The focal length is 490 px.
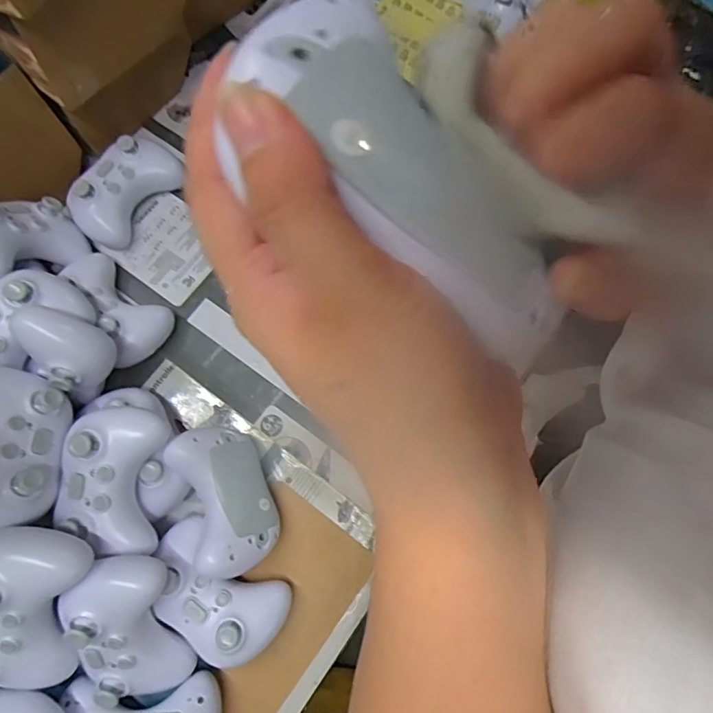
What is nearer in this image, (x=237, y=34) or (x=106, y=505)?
(x=106, y=505)

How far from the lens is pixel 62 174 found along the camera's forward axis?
49.3cm

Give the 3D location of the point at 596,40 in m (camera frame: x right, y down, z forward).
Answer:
(0.052, -0.068, 0.106)

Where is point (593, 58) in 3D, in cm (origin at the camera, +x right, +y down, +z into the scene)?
(5.2, -6.5, 10.7)

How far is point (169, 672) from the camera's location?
35.1cm

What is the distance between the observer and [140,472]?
1.233 feet

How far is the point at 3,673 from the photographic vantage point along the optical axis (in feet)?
1.032

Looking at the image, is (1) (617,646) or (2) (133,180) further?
(2) (133,180)

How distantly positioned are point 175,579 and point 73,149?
1.339 ft

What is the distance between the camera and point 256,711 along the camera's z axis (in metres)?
0.380

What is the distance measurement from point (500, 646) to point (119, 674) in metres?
0.323

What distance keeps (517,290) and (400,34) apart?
0.557 metres

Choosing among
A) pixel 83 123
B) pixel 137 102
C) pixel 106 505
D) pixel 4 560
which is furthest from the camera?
pixel 137 102

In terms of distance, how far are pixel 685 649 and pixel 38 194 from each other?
0.598 metres

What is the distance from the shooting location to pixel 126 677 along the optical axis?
0.340 m

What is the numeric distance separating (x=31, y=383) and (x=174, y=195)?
0.778ft

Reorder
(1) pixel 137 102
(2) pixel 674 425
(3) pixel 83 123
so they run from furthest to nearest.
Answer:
(1) pixel 137 102 → (3) pixel 83 123 → (2) pixel 674 425

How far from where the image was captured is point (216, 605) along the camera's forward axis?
1.175 feet

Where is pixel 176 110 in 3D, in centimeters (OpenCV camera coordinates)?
(-19.7, -27.0, 53.9)

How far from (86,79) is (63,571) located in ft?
1.240

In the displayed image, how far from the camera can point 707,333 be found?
17.0 cm

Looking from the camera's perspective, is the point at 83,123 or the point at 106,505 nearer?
the point at 106,505

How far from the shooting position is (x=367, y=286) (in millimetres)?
103
